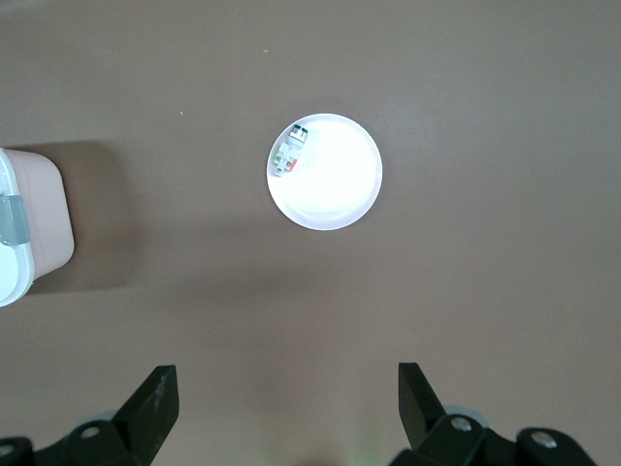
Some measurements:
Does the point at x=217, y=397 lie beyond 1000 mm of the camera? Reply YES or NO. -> NO
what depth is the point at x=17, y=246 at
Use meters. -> 0.498
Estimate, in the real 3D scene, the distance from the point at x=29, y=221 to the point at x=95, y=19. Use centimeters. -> 33.4
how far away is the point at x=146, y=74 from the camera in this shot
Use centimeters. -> 60.1
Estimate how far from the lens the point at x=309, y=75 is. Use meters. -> 0.592
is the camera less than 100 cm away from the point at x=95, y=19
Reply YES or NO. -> YES
